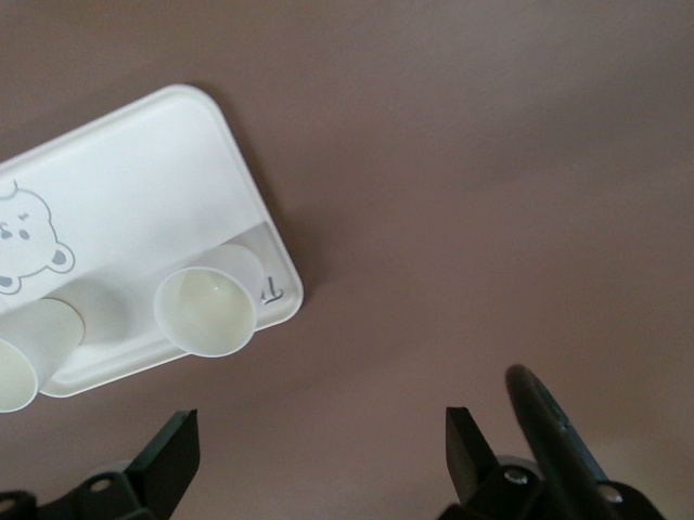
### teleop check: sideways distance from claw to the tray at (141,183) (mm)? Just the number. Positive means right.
-167

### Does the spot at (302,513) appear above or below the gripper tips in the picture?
below

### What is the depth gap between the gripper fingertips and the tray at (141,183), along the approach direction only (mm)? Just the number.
212

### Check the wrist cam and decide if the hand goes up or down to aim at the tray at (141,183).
up

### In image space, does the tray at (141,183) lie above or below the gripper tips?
above

